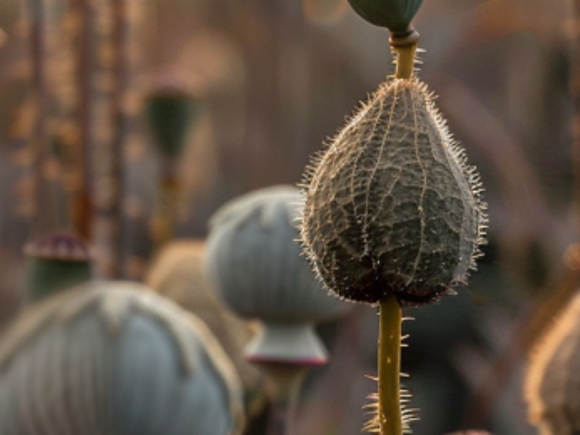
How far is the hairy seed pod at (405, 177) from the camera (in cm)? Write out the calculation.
Edge pixels: (399, 78), (400, 303)
Real span ≈ 3.3 cm
Span in pixels = √((400 - 399)² + (303 - 78)²) = 225 px
Focal length ≈ 6080 px
Distance = focal length · real span / span in pixels = 6080 · 3.3 / 225 = 89.2 cm
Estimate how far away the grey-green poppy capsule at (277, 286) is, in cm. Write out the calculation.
Edge pixels: (241, 196), (310, 366)
Real span ≈ 2.9 cm
Span in pixels = √((310 - 241)² + (366 - 196)²) = 183 px
Distance = focal length · real span / span in pixels = 6080 · 2.9 / 183 = 96.3 cm
